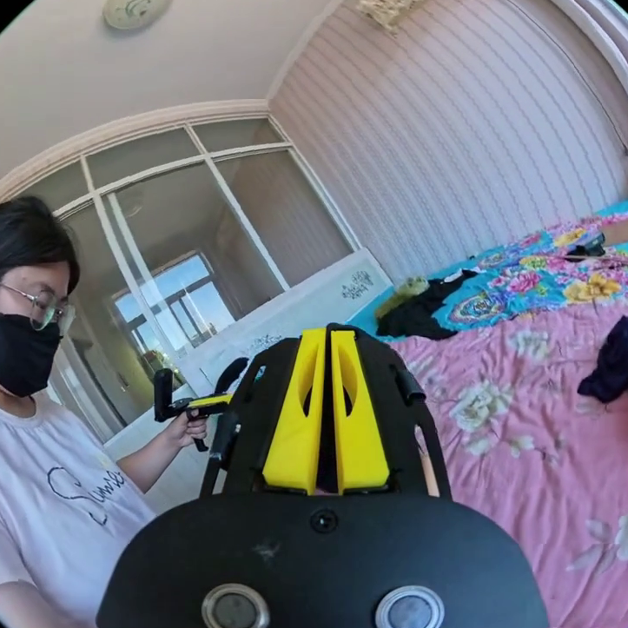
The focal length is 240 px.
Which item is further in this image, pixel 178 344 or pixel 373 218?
pixel 373 218

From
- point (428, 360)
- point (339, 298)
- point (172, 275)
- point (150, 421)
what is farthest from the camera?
point (339, 298)

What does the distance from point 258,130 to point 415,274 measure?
2648 millimetres

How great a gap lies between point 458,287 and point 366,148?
1.70 metres

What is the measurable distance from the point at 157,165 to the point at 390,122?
2.27 metres

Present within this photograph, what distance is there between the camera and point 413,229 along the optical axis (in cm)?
234.0

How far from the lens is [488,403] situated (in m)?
0.58

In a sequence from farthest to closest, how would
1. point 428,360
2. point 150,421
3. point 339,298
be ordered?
point 339,298 → point 150,421 → point 428,360

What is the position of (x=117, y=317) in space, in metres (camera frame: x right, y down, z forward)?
(-1.754, 0.002, 1.785)

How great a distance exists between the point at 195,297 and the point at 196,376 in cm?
74.5

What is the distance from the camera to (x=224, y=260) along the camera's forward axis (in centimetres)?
229.3

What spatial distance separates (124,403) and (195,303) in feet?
3.58

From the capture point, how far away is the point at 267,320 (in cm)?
204.2

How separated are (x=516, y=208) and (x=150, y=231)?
3.15 meters

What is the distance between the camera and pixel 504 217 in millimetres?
1636

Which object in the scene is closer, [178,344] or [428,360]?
[428,360]

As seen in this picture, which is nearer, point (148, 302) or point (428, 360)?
point (428, 360)

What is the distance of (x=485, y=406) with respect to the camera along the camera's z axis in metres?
0.57

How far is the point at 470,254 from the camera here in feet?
6.67

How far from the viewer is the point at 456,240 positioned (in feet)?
6.79

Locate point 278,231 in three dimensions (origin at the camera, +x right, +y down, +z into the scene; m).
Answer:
(-0.386, -0.889, 2.554)

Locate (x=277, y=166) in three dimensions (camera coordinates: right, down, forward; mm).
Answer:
(-455, -1799, 2683)

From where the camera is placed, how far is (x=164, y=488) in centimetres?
145.7
